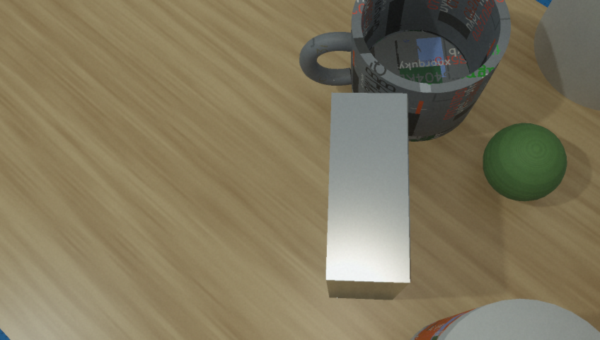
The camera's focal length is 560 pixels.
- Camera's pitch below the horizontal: 71°
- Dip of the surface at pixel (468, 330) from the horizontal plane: 57°
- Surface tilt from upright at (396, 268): 90°
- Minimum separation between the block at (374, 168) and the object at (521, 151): 5 cm
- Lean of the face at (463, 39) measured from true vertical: 2°
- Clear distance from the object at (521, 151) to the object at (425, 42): 2 cm
